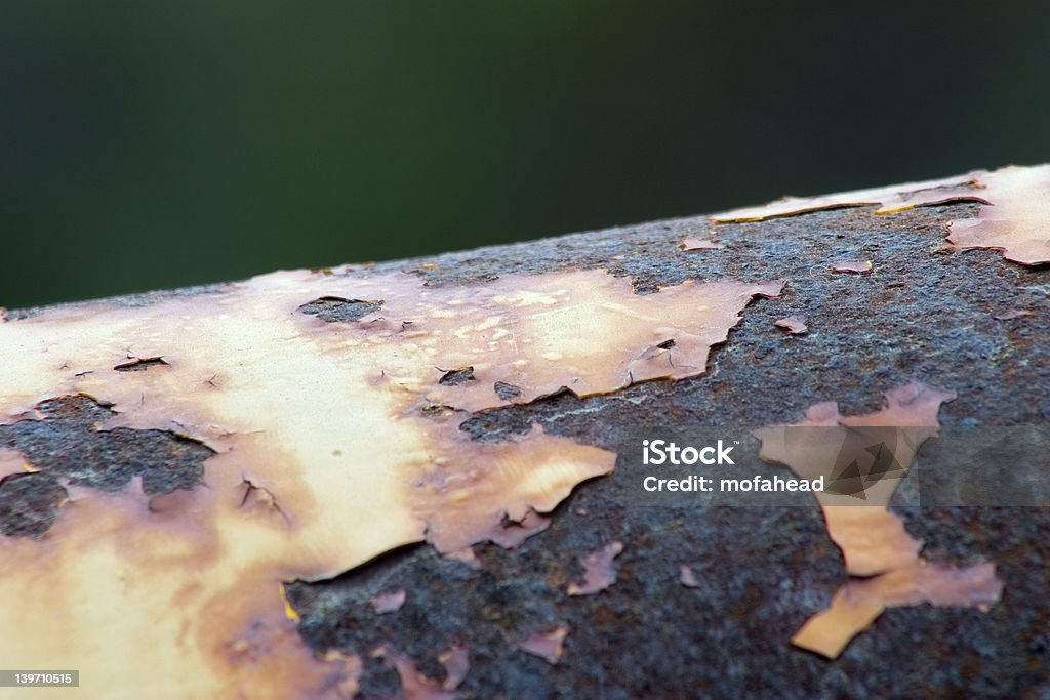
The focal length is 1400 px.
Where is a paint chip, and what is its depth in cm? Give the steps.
Location: (872, 521)
Endpoints: (853, 416), (890, 605)
Apparent span = √((890 - 853)² + (605 - 416)²) = 193 px
Real span ≈ 1.8 cm
Distance from the camera = focal length · real span / apparent span = 1400 · 1.8 / 193 = 13.1 cm
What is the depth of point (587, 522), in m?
0.133
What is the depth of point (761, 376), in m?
0.146
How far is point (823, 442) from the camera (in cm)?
13.7
